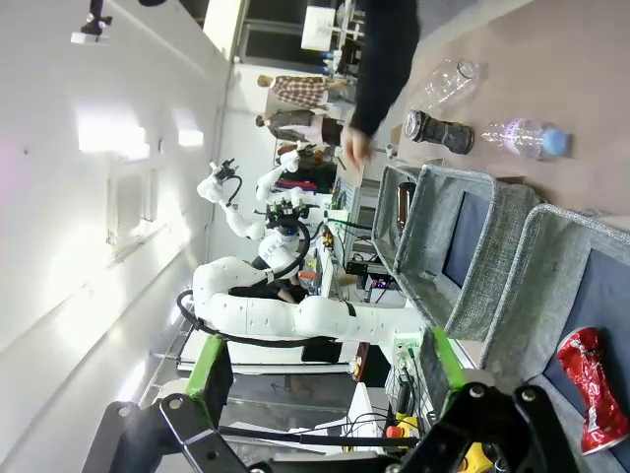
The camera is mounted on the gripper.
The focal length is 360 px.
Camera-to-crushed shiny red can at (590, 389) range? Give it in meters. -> Around 0.24m
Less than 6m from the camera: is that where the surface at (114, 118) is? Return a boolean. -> True
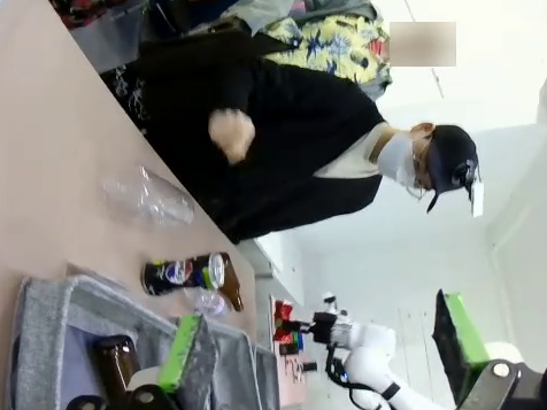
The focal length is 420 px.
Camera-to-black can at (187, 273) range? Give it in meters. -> Around 0.65m
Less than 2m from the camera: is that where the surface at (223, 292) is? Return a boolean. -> True
